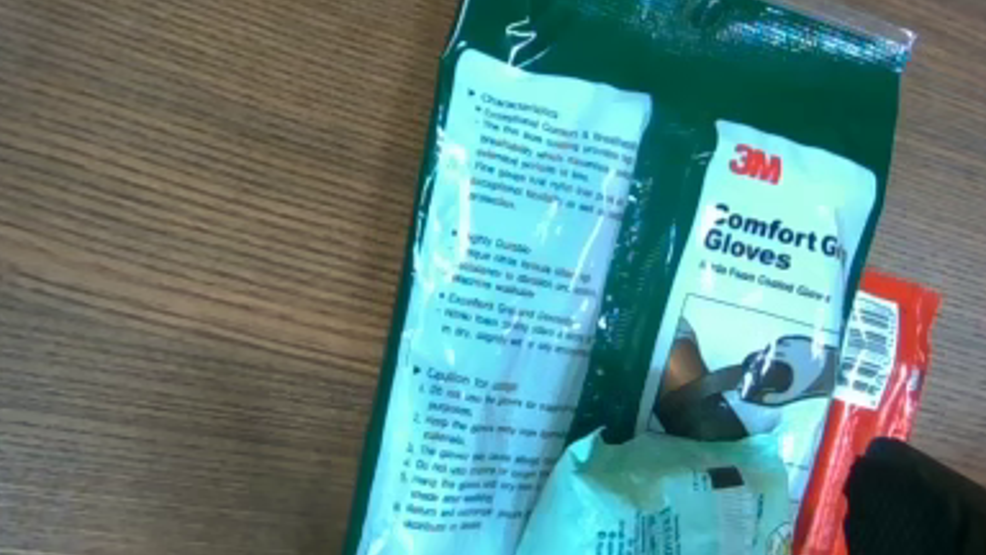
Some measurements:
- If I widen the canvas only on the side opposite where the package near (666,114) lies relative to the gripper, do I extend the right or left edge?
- Left
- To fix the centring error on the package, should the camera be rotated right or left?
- Right
